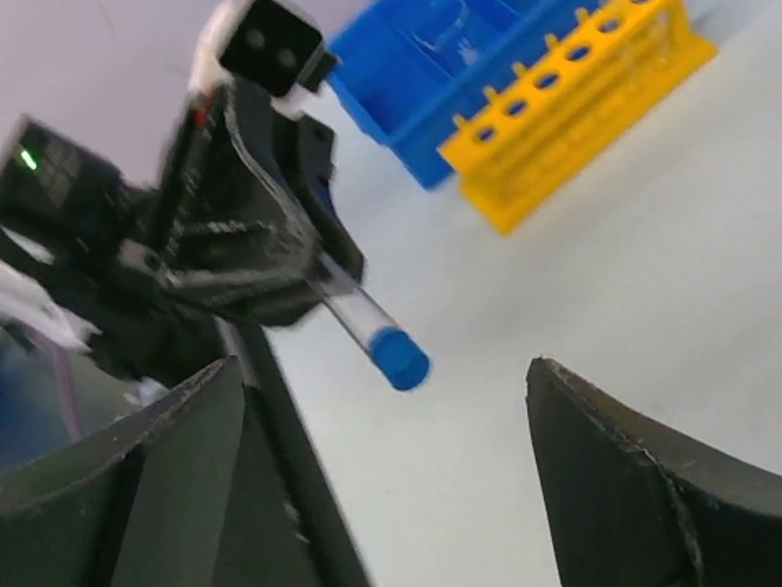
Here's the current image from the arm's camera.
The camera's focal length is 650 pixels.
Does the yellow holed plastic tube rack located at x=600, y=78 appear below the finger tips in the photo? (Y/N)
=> N
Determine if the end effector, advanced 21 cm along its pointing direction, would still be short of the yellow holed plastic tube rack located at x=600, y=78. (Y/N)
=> Y
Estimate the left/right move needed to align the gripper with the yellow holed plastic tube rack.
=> 17.0 cm right
